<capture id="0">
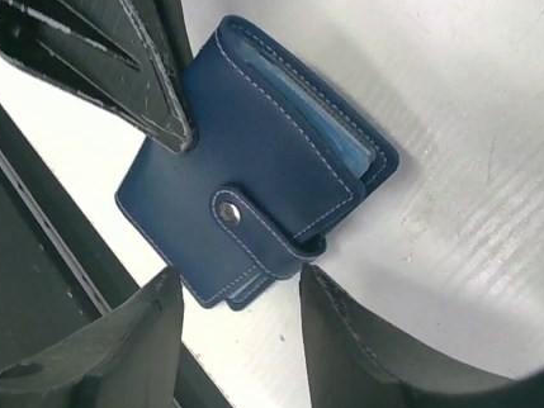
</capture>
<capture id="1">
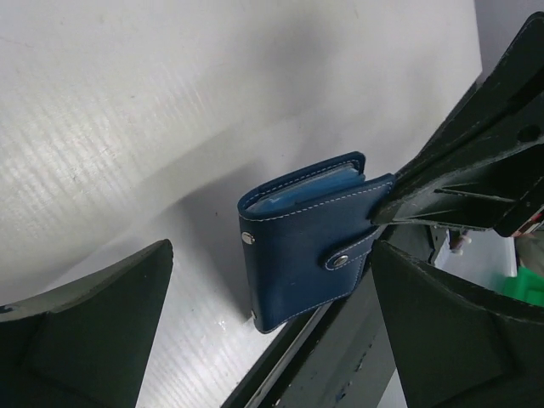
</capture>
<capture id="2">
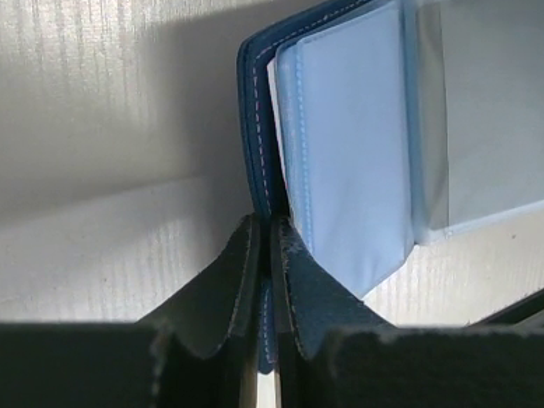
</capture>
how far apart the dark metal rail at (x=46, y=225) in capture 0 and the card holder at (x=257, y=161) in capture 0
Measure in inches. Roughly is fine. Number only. 7
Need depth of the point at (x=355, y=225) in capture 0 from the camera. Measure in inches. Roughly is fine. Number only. 8
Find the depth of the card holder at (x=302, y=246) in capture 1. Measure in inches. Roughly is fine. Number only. 7
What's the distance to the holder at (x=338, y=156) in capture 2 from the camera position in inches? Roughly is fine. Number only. 6
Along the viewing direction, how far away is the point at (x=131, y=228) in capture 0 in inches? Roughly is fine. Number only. 10
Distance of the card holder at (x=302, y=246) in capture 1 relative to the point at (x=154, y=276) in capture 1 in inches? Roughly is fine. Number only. 3
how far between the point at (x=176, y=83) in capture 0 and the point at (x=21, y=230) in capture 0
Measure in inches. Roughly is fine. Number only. 7
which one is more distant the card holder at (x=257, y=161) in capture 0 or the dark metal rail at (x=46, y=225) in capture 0 dark metal rail
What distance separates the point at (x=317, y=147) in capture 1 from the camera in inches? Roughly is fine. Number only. 10
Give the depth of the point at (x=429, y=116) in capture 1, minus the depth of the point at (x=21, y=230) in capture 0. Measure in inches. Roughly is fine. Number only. 4
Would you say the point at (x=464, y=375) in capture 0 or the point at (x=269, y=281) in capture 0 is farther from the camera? point at (x=269, y=281) in capture 0
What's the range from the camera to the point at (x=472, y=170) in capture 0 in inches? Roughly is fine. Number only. 7
